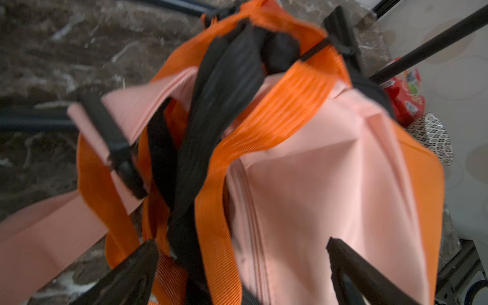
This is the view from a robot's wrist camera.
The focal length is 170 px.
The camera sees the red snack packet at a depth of 0.40 m.
